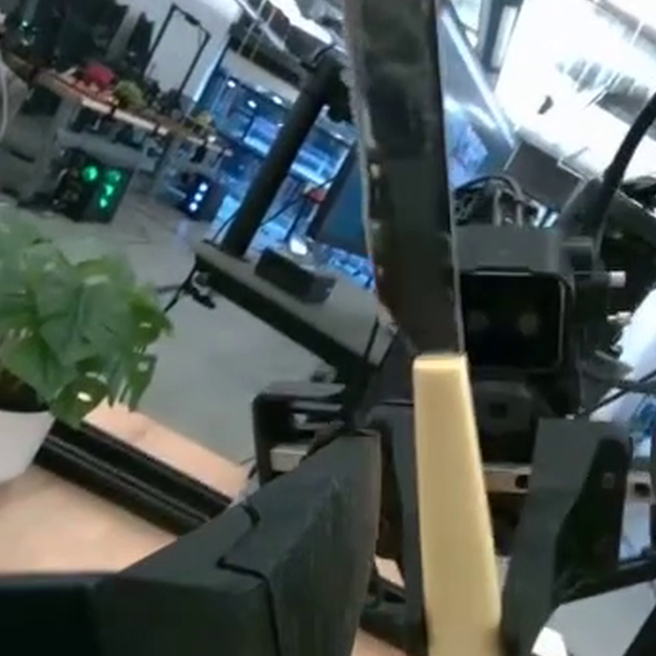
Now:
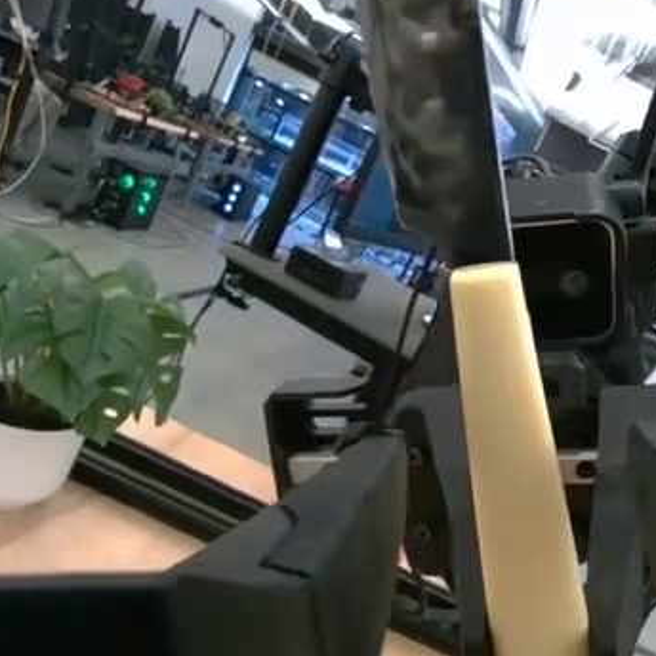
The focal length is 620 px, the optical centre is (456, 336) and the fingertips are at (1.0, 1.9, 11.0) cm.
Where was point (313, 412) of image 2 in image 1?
[295, 410]
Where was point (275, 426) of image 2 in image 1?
[261, 420]
